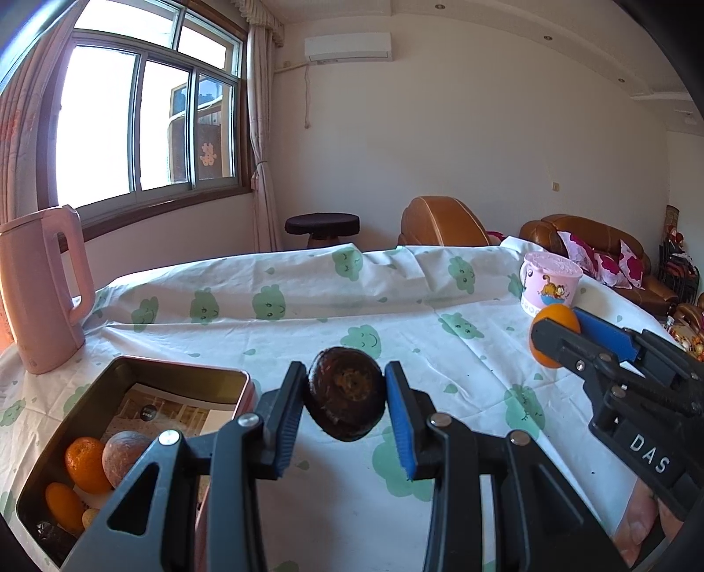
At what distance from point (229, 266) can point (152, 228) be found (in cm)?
116.9

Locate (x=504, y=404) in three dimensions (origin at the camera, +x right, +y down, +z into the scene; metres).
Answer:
(0.140, 0.091, 0.194)

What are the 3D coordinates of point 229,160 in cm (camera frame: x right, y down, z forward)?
(-96.4, -117.4, 187.9)

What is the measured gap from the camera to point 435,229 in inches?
48.77

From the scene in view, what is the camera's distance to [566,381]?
20.7cm

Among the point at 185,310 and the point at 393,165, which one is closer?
the point at 185,310

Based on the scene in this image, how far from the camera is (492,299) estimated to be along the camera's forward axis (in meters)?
0.380

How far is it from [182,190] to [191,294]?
1503mm

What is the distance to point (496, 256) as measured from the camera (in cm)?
41.8

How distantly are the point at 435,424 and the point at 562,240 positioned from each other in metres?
2.538

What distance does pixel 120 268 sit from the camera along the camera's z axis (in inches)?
36.44

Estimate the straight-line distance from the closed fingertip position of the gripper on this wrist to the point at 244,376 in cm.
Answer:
9.0

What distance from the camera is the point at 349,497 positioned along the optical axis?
0.448ft

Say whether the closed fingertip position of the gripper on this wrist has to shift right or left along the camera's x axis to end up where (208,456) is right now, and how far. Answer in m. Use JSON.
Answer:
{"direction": "left", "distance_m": 0.041}

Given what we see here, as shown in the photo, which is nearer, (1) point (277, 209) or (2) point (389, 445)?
(2) point (389, 445)

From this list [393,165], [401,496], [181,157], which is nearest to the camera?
[401,496]

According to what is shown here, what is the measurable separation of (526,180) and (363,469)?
2842 mm

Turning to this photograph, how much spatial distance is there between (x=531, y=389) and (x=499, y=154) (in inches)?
102.10

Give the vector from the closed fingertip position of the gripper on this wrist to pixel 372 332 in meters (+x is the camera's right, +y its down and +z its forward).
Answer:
(0.034, 0.002, 0.183)

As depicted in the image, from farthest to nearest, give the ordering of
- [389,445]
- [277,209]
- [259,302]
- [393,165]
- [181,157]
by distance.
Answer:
[277,209] → [393,165] → [181,157] → [259,302] → [389,445]

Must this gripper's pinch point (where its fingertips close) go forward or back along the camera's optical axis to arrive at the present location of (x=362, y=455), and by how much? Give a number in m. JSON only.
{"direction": "forward", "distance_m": 0.036}

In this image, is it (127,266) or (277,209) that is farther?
(277,209)

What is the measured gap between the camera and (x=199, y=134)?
1.453 meters

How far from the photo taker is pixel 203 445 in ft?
0.222

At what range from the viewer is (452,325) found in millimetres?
317

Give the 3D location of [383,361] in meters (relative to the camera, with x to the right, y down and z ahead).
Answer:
(0.040, 0.060, 0.264)

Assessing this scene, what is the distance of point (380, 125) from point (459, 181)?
881 millimetres
